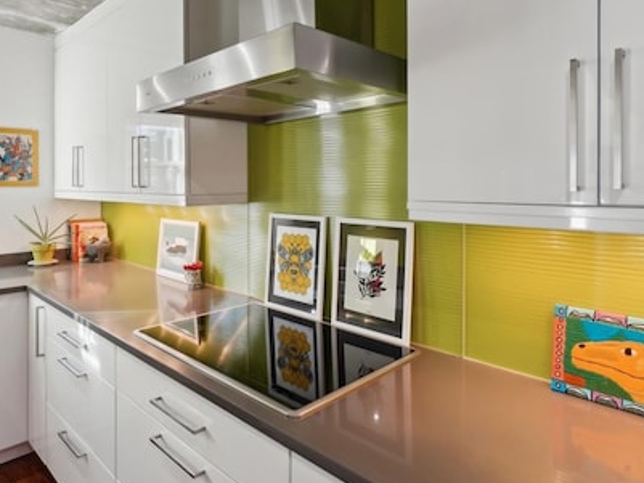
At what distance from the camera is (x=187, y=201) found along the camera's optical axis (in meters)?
1.79

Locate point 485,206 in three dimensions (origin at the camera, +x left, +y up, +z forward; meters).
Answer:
(-0.35, 0.08, 1.02)

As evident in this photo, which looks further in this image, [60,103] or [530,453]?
[60,103]

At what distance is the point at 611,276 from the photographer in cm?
116

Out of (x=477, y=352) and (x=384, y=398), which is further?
(x=477, y=352)

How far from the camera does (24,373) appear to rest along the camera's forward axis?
2.35m

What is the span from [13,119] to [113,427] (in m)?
2.08

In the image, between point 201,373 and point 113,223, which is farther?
point 113,223

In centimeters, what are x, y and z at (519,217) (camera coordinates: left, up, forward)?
(-40, 5, 97)

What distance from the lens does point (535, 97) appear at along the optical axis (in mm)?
927

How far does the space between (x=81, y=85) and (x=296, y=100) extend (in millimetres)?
1649

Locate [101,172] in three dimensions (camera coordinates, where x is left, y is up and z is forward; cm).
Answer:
(114, 36, 232)

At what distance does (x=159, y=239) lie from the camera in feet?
8.41

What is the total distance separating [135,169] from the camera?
2.04 m

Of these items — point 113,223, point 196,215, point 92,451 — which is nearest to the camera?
point 92,451

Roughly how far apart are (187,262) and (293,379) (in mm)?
1279

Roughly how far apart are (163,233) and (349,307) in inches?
52.5

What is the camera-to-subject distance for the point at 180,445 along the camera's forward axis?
132 centimetres

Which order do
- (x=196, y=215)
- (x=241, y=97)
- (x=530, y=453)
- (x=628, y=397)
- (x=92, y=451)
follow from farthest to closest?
(x=196, y=215)
(x=92, y=451)
(x=241, y=97)
(x=628, y=397)
(x=530, y=453)

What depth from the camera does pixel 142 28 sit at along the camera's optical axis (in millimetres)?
1930

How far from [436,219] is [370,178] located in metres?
0.53

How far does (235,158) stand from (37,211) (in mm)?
1696

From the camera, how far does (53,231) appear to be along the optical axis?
2944 mm
